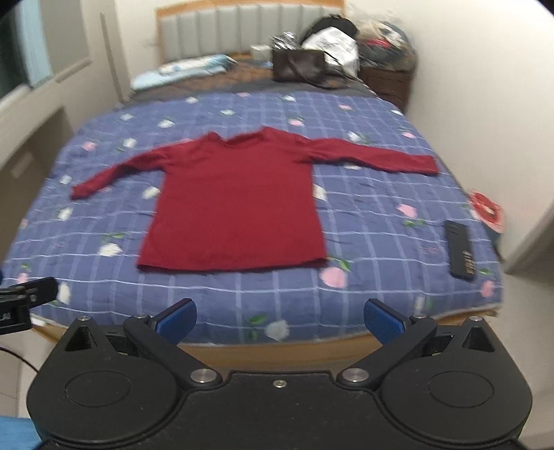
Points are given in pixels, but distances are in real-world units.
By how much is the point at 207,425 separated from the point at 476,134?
1.92m

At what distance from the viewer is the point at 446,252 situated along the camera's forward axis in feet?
1.70

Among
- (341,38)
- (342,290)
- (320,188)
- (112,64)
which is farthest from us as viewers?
(112,64)

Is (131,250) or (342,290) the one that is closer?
(342,290)

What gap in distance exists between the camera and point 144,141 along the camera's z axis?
81.6 centimetres

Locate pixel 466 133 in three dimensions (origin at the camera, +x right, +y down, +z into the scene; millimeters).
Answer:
(1289, -730, 1332)

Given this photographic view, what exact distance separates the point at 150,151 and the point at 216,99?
444 mm

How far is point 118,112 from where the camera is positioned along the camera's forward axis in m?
0.98

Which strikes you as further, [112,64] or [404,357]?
[112,64]

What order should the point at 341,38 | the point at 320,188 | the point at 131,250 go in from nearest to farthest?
the point at 131,250, the point at 320,188, the point at 341,38

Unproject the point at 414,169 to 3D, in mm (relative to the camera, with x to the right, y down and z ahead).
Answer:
(417, -215, 703)

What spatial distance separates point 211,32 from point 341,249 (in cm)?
203.8

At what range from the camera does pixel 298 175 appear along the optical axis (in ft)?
2.19

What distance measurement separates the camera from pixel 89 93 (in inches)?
52.53

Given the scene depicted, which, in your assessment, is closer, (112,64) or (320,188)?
(320,188)

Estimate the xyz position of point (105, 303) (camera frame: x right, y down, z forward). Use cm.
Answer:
(-37.4, 13.8, 44.6)

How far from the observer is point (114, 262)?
0.50 m

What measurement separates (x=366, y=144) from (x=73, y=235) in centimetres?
94.2

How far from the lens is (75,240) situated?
0.53 m

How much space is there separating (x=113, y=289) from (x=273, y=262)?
1.147 feet

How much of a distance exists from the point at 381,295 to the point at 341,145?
1.616 ft

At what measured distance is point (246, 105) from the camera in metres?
0.96

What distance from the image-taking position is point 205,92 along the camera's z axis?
3.930 feet
